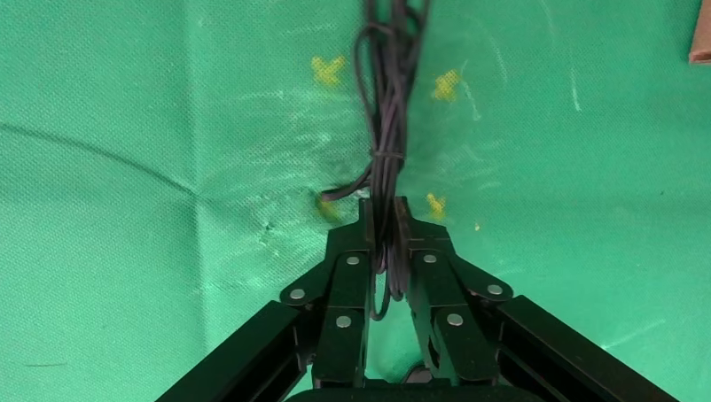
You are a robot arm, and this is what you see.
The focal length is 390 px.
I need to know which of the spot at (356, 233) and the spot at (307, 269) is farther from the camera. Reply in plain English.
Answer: The spot at (307, 269) is further.
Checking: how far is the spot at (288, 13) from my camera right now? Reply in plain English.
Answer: The camera is 16.0 cm from the spot at (288, 13).
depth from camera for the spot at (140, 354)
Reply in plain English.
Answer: 18.8 cm, roughly.
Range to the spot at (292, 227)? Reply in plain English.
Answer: Its depth is about 18.5 cm.
